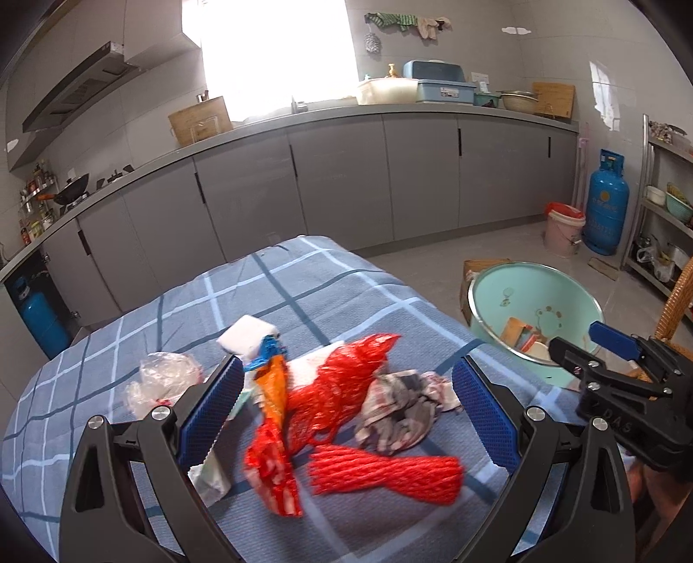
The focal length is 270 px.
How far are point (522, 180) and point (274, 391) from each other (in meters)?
1.776

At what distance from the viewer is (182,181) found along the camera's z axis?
0.953 metres

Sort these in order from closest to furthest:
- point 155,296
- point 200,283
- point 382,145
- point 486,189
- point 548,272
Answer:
point 548,272 < point 200,283 < point 382,145 < point 155,296 < point 486,189

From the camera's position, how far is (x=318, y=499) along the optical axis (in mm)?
156

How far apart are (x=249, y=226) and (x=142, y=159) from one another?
41.03 inches

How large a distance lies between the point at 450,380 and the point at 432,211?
1.247 m

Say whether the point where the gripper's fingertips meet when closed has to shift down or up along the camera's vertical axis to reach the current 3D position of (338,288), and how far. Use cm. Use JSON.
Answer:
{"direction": "up", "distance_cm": 2.9}

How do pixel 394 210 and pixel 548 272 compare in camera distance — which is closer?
pixel 548 272

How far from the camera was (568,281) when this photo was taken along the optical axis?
32.2 centimetres

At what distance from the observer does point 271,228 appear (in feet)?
3.886

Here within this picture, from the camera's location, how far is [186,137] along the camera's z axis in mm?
1163

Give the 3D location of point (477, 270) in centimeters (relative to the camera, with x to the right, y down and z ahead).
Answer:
(48.9, -5.4, 92.0)

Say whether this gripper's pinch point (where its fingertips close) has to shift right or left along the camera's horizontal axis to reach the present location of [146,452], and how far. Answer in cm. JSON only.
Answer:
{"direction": "left", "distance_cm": 5.3}

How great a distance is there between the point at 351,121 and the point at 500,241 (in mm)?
1067

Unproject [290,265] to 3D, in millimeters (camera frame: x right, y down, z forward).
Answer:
(-97, -33, 453)

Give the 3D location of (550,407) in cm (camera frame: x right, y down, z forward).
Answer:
(18.9, 11.4, 17.5)

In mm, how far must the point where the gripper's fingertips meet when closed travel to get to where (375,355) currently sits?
88

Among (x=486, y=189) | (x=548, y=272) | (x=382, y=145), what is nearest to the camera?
(x=548, y=272)

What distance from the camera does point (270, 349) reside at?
0.238 meters

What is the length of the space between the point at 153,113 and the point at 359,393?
1910 mm

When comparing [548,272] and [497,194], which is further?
[497,194]

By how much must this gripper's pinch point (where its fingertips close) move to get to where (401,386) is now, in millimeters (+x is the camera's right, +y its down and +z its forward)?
(41, 42, 57)

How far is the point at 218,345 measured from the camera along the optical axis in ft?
1.021

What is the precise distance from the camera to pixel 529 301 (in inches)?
15.56

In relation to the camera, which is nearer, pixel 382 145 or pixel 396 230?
pixel 382 145

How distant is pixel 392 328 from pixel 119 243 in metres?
1.418

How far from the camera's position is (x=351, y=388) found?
21.0cm
